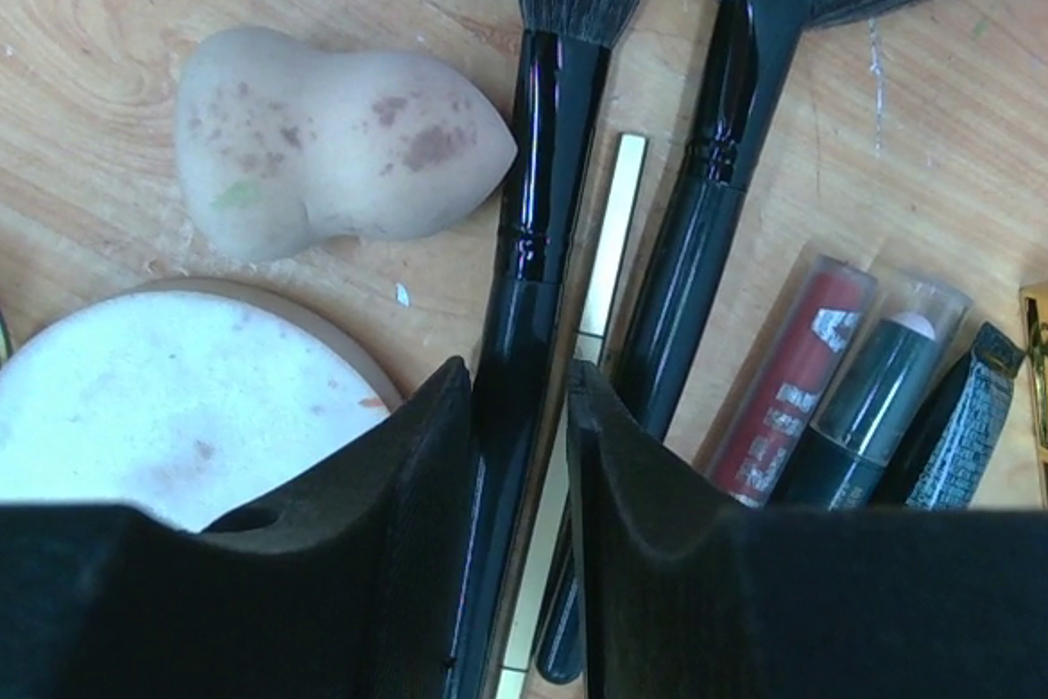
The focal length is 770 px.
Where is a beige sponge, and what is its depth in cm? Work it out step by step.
Location: (337, 142)
Edges: (174, 145), (515, 145)
Apparent size = 515 - 174 = 341 px
Real size ≈ 5.4 cm
Distance from the camera = focal length × real size / apparent size = 770 × 5.4 / 341 = 12.2 cm
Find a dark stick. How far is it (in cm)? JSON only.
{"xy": [875, 393], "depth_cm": 15.0}
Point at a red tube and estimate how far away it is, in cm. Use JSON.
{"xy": [785, 375], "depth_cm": 14.9}
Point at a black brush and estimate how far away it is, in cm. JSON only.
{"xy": [531, 214], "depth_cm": 14.3}
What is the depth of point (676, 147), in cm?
15.4
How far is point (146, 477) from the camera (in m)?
0.146
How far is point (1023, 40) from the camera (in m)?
0.155
